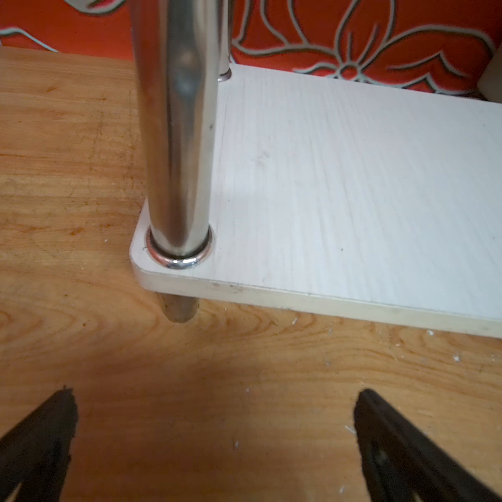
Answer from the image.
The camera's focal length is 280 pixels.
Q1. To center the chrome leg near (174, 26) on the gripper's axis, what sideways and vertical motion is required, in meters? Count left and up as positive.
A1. (0.008, 0.100)

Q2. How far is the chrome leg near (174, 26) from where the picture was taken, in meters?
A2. 0.065

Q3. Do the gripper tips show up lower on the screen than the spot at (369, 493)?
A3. no

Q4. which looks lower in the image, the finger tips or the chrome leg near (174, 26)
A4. the finger tips

